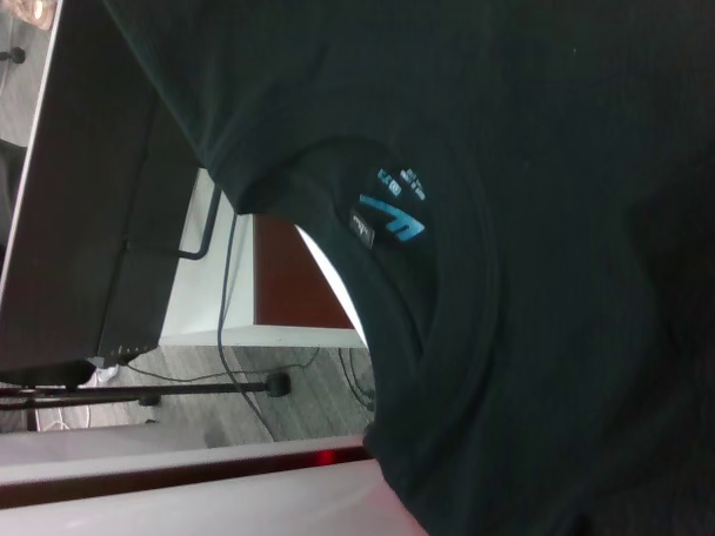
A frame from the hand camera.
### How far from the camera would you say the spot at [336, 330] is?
Looking through the camera, the spot at [336, 330] is about 80.3 cm away.

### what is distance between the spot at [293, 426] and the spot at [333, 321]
The distance of the spot at [293, 426] from the spot at [333, 321] is about 71.7 cm.

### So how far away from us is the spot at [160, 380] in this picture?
The distance between the lens and the spot at [160, 380] is 179.5 cm.

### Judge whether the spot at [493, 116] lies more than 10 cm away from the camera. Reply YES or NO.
YES

